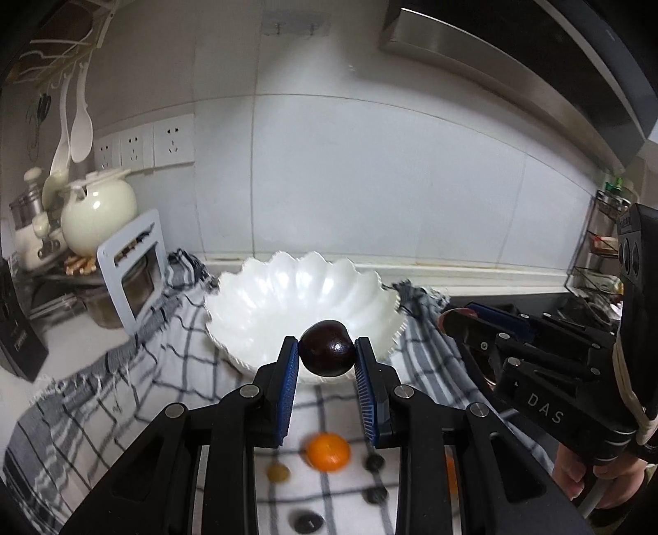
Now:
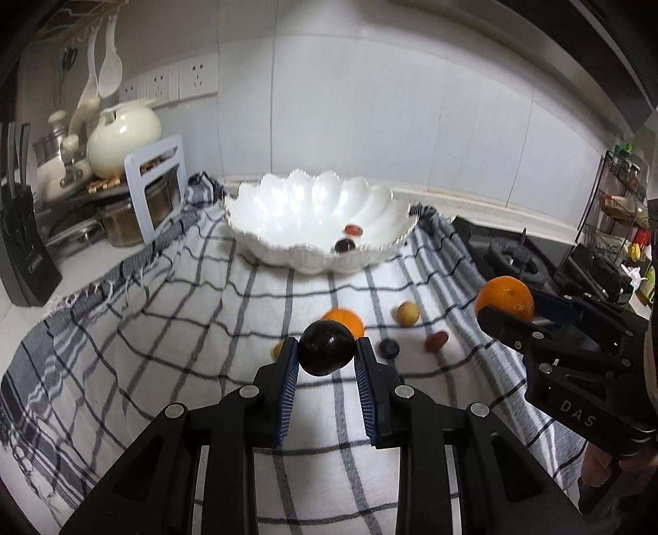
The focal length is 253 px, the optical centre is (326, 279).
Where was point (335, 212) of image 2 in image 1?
[321, 299]
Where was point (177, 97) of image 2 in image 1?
[152, 164]
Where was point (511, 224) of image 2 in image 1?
[500, 284]
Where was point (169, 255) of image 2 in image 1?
[153, 351]
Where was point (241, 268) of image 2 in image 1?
[226, 375]
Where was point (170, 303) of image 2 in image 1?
[160, 410]
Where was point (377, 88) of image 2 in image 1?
[365, 158]
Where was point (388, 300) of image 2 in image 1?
hidden
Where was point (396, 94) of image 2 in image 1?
[386, 163]
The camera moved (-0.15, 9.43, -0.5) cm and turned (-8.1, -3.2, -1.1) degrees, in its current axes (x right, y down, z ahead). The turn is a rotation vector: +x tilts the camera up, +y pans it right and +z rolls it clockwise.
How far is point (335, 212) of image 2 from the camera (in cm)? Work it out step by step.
In image 1: (321, 299)
Lens distortion: small
Without the rotation = (321, 299) rotated by (8.1, 3.2, 1.1) degrees = (335, 263)
Shift in y = 263 - 212 = 51 px
Pixels from centre = 263 - 279 = -16 px
Depth = (focal length * move down - pixels from centre * move ahead) / shift = (253 * 9.43 - (-16) * (-0.5)) / 51 = (2385.79 - 8) / 51 = 2377.79 / 51 = 46.6 cm
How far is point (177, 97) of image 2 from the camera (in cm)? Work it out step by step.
In image 1: (152, 164)
Lens distortion: too large to triangulate
Depth by eye ~ 34.1 cm
